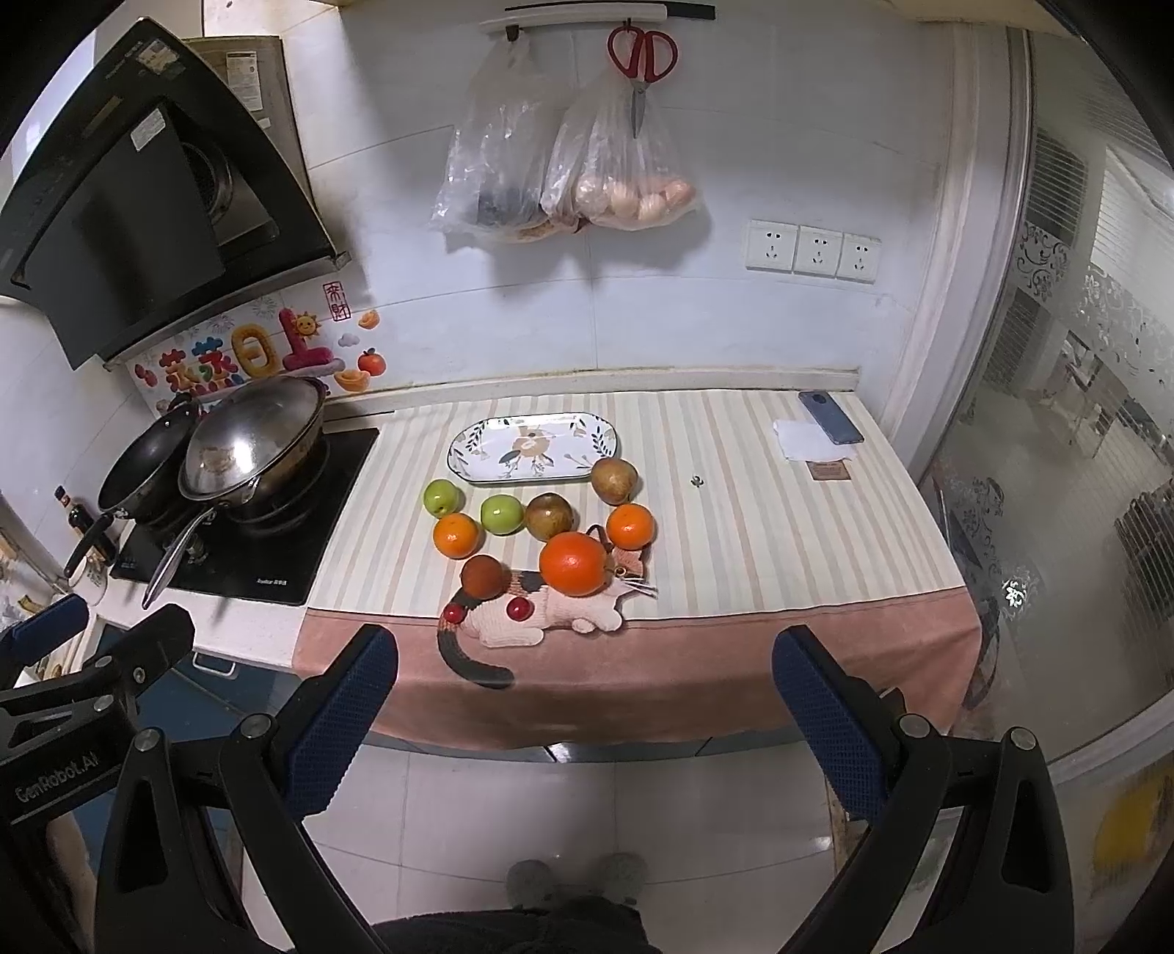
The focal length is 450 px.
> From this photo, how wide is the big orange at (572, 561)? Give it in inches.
Approximately 3.1 inches
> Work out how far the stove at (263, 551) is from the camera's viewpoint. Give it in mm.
Approximately 626 millimetres
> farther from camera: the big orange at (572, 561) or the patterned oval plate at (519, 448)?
The patterned oval plate
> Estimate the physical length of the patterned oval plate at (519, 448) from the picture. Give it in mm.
Approximately 275 millimetres
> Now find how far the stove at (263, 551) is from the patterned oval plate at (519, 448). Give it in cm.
Approximately 48.7 centimetres
